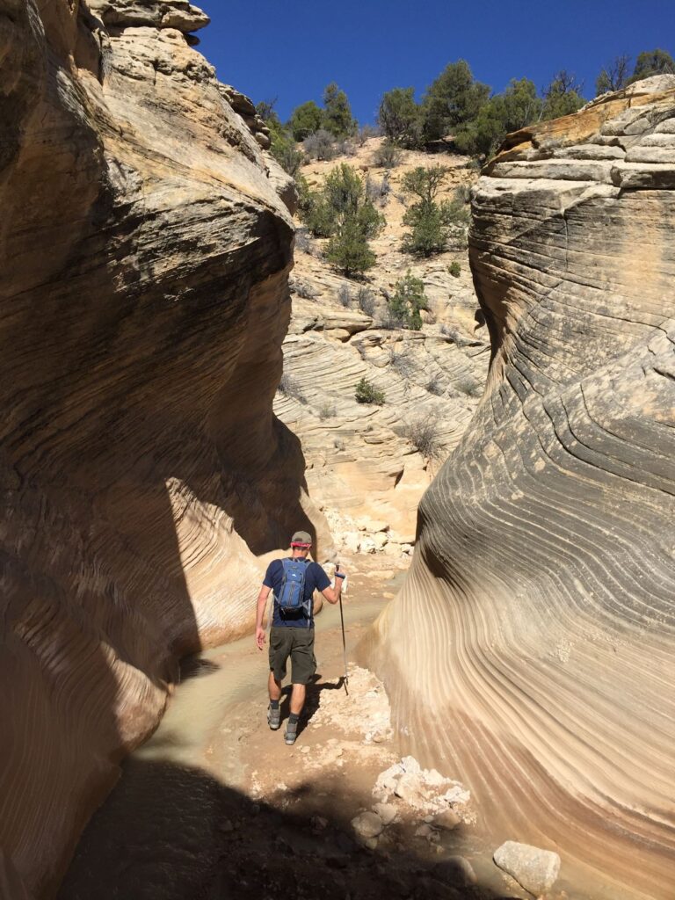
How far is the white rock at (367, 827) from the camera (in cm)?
317.6
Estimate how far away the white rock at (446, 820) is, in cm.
314.1
